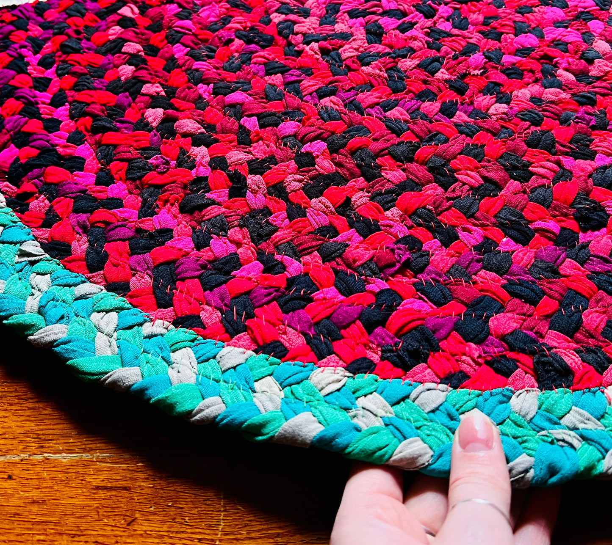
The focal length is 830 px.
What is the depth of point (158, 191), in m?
0.366
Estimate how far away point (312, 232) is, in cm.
35.5
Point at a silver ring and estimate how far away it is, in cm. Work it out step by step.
Pixel: (484, 503)
Opposite edges: (457, 502), (509, 518)
Size in pixels = sqrt((509 - 457)**2 + (518 - 502)**2) = 54 px
True size ~ 1.9 cm
Distance from the camera = focal length * true size / size in pixels = 830 * 1.9 / 54 = 29.2 cm
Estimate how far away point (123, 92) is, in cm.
40.1
